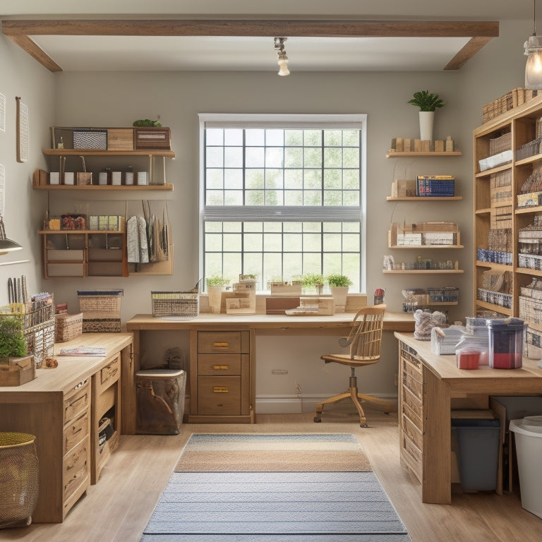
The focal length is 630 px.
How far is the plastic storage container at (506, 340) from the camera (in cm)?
373.8
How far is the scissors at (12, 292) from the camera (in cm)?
503.9
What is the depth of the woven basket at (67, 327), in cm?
531.2
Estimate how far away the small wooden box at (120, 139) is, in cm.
596.1
